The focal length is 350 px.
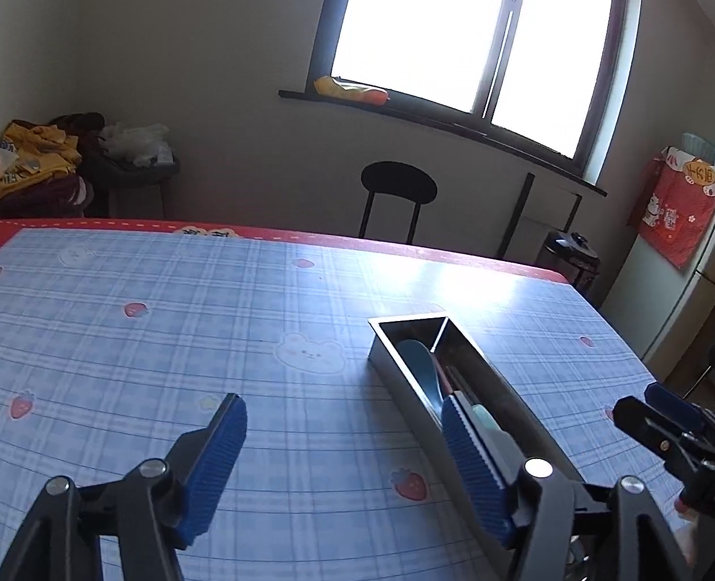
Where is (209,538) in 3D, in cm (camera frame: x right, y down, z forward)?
(-8.9, 14.9, 15.9)

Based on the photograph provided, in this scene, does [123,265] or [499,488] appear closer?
[499,488]

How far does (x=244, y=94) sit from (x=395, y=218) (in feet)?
2.315

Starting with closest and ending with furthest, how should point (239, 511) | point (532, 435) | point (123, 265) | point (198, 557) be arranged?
point (198, 557), point (239, 511), point (532, 435), point (123, 265)

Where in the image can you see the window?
[459, 30]

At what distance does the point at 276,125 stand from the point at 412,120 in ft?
1.553

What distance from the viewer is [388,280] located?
47.8 centimetres

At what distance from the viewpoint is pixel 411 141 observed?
3.893ft

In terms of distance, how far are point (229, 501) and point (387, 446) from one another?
12.7 cm

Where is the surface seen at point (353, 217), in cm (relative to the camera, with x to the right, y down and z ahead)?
(-1.5, -27.3, 129.6)

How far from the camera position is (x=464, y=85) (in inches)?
48.17

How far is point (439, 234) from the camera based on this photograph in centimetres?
141.3

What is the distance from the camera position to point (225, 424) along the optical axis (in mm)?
86

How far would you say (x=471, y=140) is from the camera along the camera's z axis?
48.08 inches

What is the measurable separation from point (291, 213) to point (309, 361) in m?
1.005

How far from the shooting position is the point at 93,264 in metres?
0.354

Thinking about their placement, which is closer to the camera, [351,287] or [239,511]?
[239,511]

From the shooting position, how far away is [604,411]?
33.5cm
